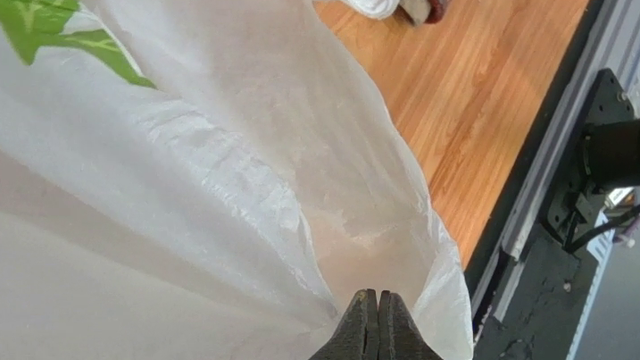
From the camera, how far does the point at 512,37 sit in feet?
1.67

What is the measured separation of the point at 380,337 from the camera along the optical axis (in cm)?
11.2

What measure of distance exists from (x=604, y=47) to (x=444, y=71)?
0.25 m

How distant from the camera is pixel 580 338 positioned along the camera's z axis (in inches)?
20.32

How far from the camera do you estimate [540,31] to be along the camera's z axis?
53.2 centimetres

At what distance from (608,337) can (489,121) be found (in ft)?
0.86

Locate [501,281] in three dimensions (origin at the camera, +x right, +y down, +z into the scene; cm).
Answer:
(15.1, 8.5, 46.5)

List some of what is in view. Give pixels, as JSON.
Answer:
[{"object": "bag film", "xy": [70, 217]}]

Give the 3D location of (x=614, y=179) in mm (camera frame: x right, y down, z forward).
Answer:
(274, -2, 514)

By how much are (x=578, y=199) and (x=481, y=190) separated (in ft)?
0.39

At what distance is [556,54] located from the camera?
54.5 centimetres

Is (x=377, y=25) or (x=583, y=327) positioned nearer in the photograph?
(x=377, y=25)

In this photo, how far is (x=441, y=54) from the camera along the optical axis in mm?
452

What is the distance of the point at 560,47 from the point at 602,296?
248 mm

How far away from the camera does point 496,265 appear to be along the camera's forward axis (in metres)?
0.47

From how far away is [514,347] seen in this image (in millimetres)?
461
